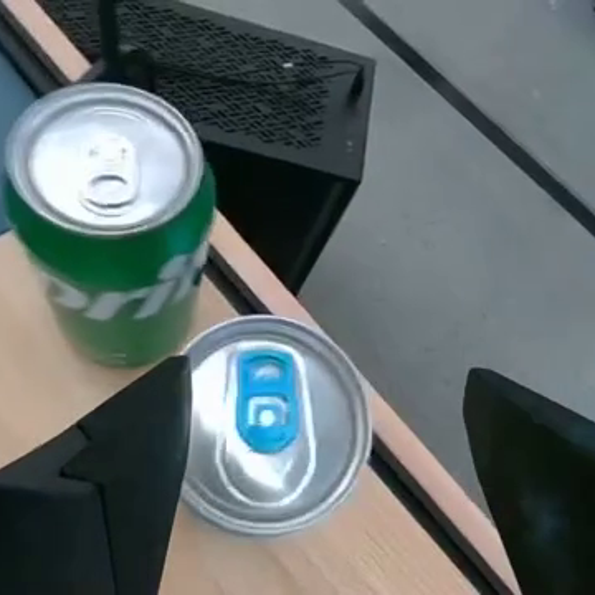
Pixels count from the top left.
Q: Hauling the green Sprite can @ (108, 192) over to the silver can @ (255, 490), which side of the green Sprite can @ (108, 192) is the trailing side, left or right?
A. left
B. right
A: A
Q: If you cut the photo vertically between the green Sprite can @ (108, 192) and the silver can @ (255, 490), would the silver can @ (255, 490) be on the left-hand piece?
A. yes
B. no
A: B
